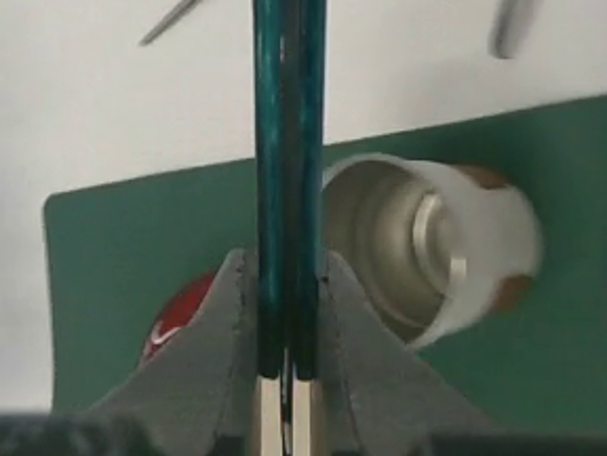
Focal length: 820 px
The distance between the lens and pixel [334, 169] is 32.2 cm.
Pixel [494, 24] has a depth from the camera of 36.8 cm.
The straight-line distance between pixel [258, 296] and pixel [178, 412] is 4.0 cm.
